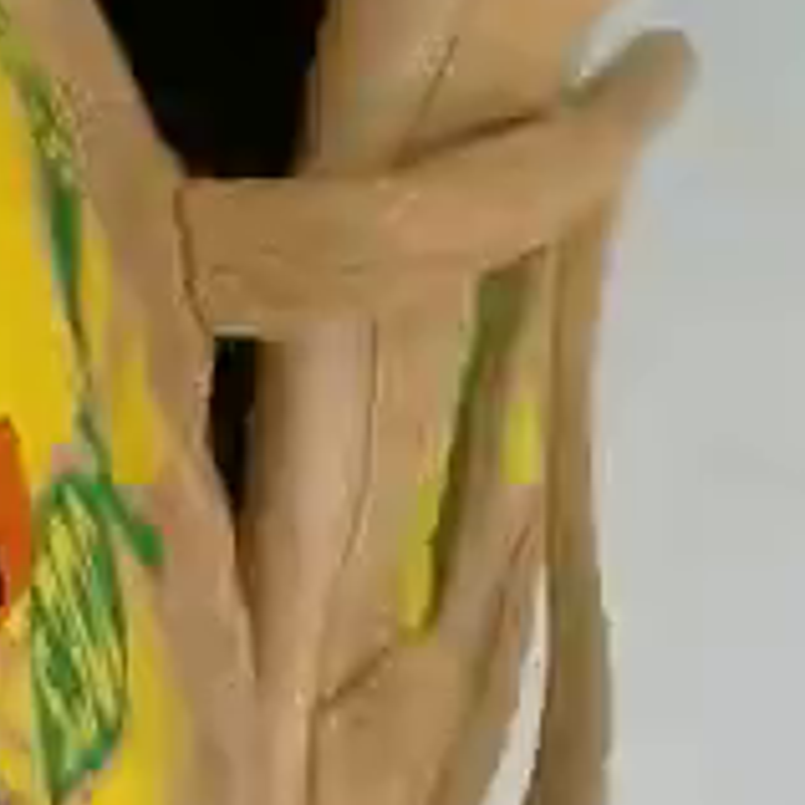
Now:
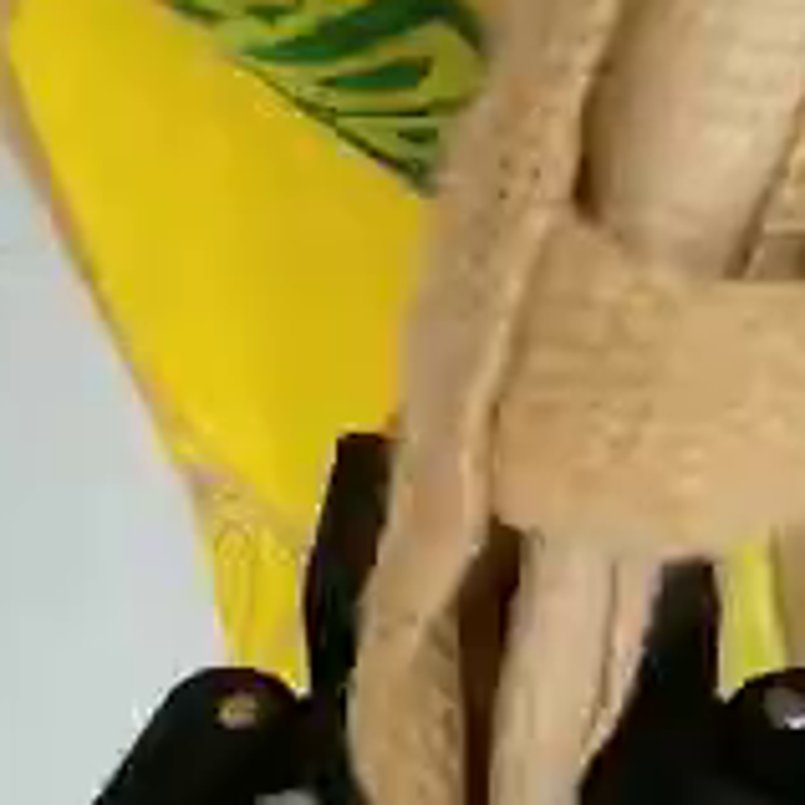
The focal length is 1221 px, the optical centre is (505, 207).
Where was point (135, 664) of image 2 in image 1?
hidden
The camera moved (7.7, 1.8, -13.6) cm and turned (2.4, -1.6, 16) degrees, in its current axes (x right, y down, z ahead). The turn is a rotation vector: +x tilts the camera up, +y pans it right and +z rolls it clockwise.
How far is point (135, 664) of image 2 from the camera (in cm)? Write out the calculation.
Match in image 1: hidden, so can't triangulate
Depth by eye ~ 60.0 cm
